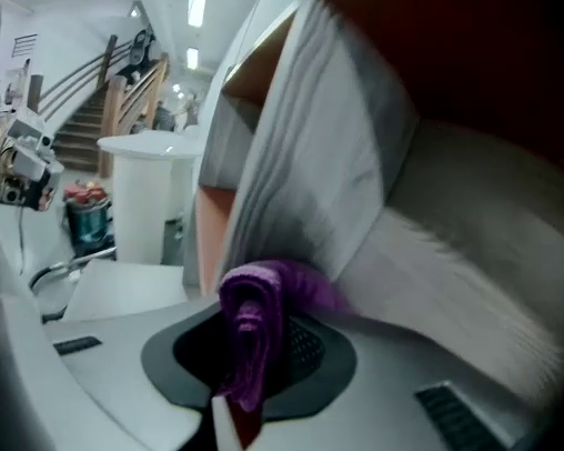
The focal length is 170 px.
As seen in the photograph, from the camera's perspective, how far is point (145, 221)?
69.7cm

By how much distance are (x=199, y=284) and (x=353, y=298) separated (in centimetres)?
48.6

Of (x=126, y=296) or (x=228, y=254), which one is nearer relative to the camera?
(x=228, y=254)

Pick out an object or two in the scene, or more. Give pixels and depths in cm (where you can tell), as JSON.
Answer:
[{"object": "vertical divider", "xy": [319, 134], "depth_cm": 7.7}, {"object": "purple cloth", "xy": [255, 314]}]

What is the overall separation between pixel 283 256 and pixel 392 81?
0.454 feet

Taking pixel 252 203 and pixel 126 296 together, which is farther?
pixel 126 296

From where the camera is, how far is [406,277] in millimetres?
127

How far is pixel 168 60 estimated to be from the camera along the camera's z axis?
2.074 metres

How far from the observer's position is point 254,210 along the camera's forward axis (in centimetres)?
8.5

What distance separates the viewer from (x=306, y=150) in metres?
0.079

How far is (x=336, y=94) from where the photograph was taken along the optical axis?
0.068 meters

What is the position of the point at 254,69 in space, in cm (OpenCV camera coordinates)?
(-2.4, -16.7, 13.3)

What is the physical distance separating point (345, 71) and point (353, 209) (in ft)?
0.301

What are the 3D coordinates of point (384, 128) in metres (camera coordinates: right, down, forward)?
(0.072, -0.063, 0.095)

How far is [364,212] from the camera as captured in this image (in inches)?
5.35

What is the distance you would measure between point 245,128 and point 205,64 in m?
4.436

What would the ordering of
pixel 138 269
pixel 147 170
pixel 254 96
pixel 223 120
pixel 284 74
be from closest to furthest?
pixel 284 74 < pixel 254 96 < pixel 223 120 < pixel 138 269 < pixel 147 170

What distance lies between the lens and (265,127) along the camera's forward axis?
6.5 cm
